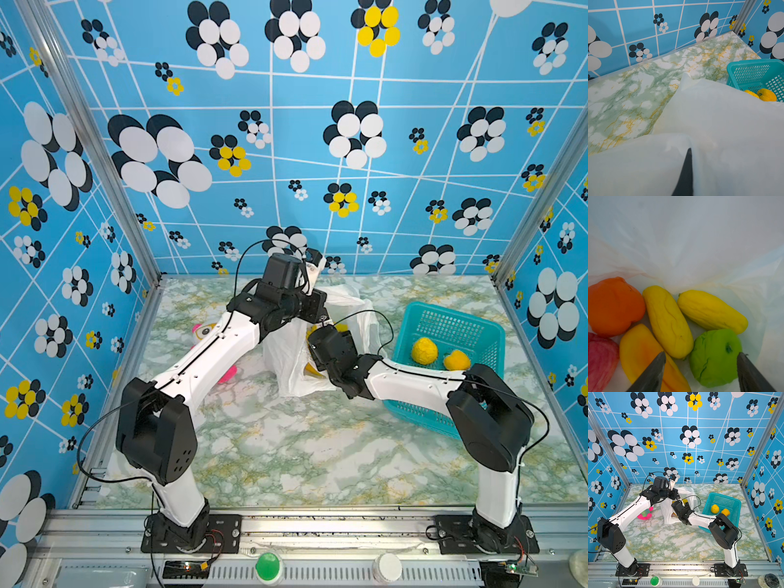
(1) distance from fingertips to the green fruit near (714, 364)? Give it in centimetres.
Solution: 5.3 cm
